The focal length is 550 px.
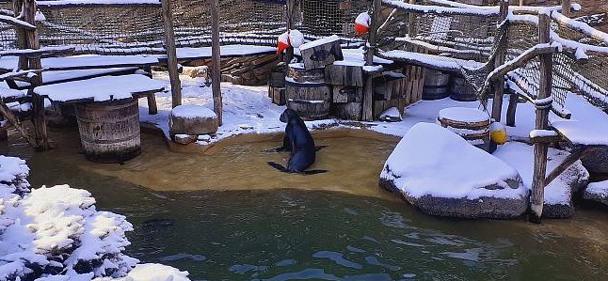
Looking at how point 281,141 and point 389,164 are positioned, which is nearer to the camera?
point 389,164

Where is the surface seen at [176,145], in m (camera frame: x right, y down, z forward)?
(-2.09, 0.08, 9.01)

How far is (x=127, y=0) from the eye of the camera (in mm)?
9286

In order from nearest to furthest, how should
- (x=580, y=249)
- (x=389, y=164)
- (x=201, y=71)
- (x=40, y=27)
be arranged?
(x=580, y=249) → (x=389, y=164) → (x=40, y=27) → (x=201, y=71)

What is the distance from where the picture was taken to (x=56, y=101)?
306 inches

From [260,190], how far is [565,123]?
3934 millimetres

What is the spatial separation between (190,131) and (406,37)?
449 cm

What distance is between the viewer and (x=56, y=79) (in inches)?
362

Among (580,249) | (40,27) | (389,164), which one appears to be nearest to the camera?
(580,249)

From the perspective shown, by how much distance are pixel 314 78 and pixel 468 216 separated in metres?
4.15

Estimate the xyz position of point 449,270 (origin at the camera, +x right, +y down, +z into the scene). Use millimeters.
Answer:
(1523, 1360, 5742)

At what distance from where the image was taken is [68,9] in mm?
9200

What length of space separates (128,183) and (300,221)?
2.69m

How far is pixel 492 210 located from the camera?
22.2ft

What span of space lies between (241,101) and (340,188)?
166 inches

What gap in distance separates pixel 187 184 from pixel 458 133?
3977 mm

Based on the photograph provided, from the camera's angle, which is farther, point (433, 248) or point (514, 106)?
point (514, 106)

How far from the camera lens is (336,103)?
10259 mm

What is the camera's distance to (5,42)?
929 cm

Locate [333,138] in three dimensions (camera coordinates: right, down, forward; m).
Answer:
(0.53, -0.03, 9.74)

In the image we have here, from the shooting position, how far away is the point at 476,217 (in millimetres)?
6813

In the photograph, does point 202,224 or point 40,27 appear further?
point 40,27

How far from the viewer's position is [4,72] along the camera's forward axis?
902 centimetres
